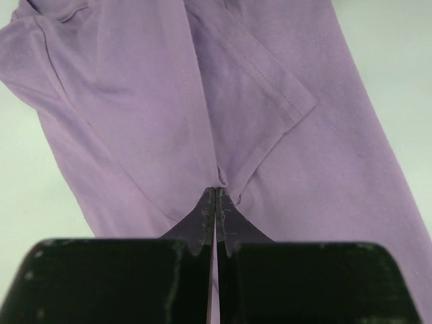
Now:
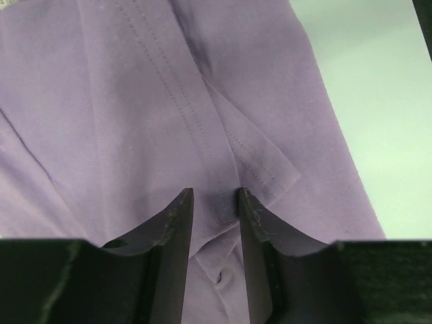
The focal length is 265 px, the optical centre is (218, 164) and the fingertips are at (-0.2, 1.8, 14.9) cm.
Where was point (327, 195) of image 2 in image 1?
[341, 120]
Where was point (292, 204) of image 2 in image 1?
[309, 130]
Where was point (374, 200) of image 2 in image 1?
[385, 124]
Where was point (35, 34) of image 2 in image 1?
out of view
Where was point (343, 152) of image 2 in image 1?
[355, 79]
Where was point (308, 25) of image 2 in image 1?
out of view
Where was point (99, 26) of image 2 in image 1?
out of view
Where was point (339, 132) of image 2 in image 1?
[351, 61]
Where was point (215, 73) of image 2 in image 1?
[245, 16]
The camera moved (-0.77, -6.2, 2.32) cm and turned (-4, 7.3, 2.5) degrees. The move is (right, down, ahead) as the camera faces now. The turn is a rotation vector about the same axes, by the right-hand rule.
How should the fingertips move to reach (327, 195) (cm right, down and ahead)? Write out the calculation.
Match in image 1: (341, 120)
Lens distortion: small
With the camera's turn undone = (341, 120) rotated by (4, -7.3, -2.5) degrees = (301, 99)
Shift in y = 99 − 195 = -96 px
Pixels from centre = 99 − 164 = -65 px
Depth = (focal length × move down − pixels from centre × move ahead) ÷ shift = (265 × (-6.2) − (-65) × 2.32) ÷ (-96) = (-1643 − (-150.8)) ÷ (-96) = -1492.2 ÷ (-96) = 15.5 cm
Right of the camera = (x − centre x) × depth ÷ focal length = (327 − 218) × 15.5 ÷ 265 = 6.4 cm
Down from the camera = (y − centre y) × depth ÷ focal length = (195 − 164) × 15.5 ÷ 265 = 1.8 cm
Offset = (right, down, depth) − fingertips = (6.4, 1.8, 15.5) − (-0.2, 1.8, 14.9) = (6.6, 0.0, 0.6) cm
Would the fingertips close on that exact spot? no
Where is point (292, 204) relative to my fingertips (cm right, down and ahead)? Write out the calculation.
Match in image 1: (309, 130)
Lens distortion: small
With the camera's turn undone = (309, 130) rotated by (4, -7.3, -2.5) degrees = (272, 109)
Shift in y = 109 − 204 = -95 px
Pixels from centre = 109 − 164 = -55 px
Depth = (focal length × move down − pixels from centre × move ahead) ÷ shift = (265 × (-6.2) − (-55) × 2.32) ÷ (-95) = (-1643 − (-127.6)) ÷ (-95) = -1515.4 ÷ (-95) = 16.0 cm
Right of the camera = (x − centre x) × depth ÷ focal length = (292 − 218) × 16.0 ÷ 265 = 4.5 cm
Down from the camera = (y − centre y) × depth ÷ focal length = (204 − 164) × 16.0 ÷ 265 = 2.4 cm
Offset = (right, down, depth) − fingertips = (4.5, 2.4, 16.0) − (-0.2, 1.8, 14.9) = (4.7, 0.6, 1.1) cm
Would the fingertips close on that exact spot? maybe
